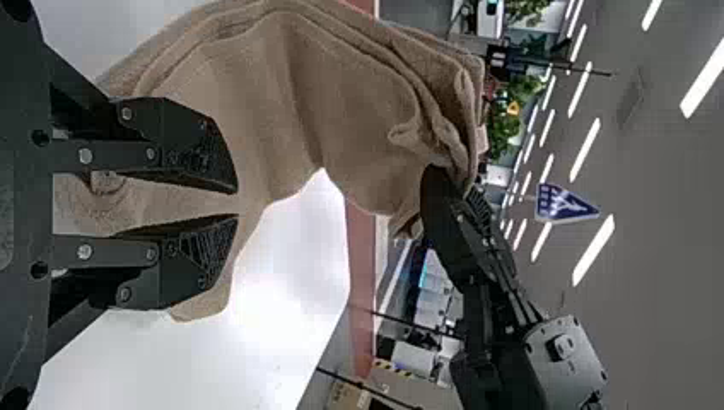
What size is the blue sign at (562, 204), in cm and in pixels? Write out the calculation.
Actual span ≈ 48.6 cm
Edges: (536, 201), (598, 210)
Apparent span = sqrt((598 - 536)^2 + (210 - 201)^2) = 63 px
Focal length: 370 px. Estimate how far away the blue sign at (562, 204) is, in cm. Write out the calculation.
Depth = focal length * actual span / apparent span = 370 * 48.6 / 63 = 285.4 cm
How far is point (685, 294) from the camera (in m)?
2.810
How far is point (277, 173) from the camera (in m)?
0.333
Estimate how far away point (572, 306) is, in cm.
500.4
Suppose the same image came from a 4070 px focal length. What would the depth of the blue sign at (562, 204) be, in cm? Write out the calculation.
Depth = focal length * actual span / apparent span = 4070 * 48.6 / 63 = 3139.7 cm
